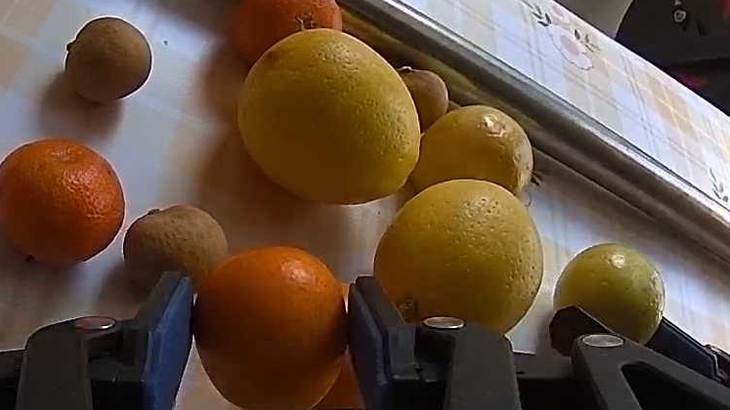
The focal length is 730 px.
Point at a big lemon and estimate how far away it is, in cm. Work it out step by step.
Pixel: (325, 116)
Endpoints: (247, 77), (416, 161)
Span in the image = √((416 - 247)² + (161 - 77)²) = 189 px
Actual span ≈ 6.1 cm
Distance from the camera = focal length · actual span / span in the image = 730 · 6.1 / 189 = 23.6 cm
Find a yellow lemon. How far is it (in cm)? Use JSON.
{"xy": [461, 249], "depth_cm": 21.2}
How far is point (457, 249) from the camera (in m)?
0.212
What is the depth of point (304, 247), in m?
0.243
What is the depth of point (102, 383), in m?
0.095
